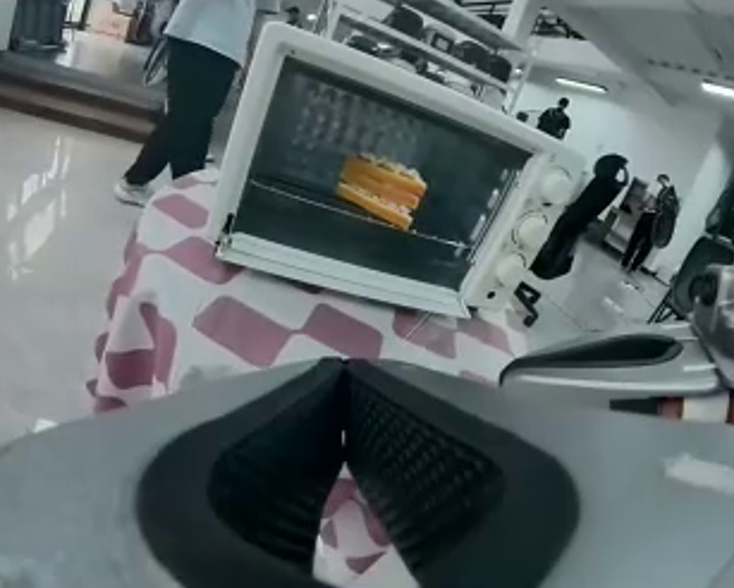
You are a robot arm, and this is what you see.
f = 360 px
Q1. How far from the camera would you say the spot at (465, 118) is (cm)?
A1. 35.4

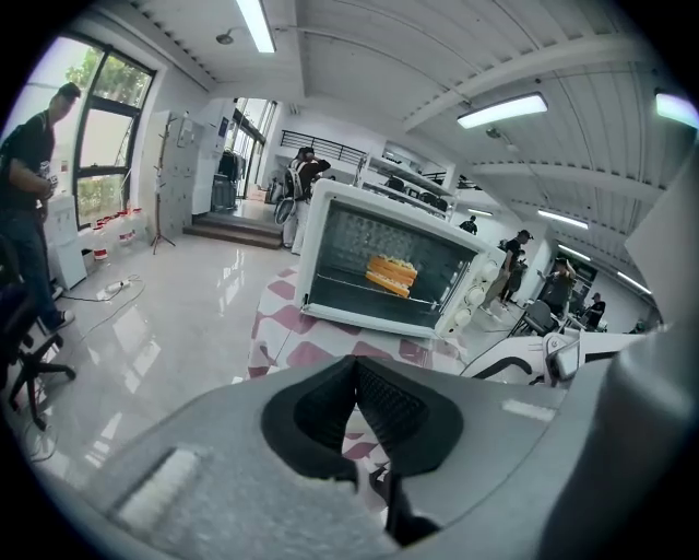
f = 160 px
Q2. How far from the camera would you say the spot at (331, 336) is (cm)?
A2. 31.9

